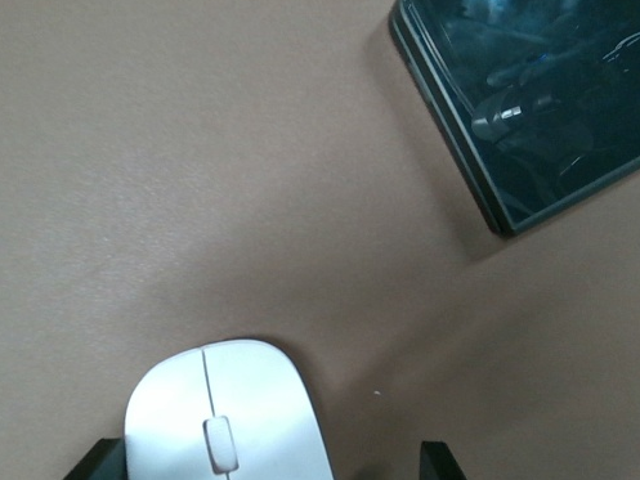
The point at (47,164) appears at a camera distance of 158 mm.
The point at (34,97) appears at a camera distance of 158 mm.
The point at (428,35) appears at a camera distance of 153 mm.
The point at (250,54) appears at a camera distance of 165 mm.
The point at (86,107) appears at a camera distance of 160 mm.
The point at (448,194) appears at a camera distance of 169 mm.
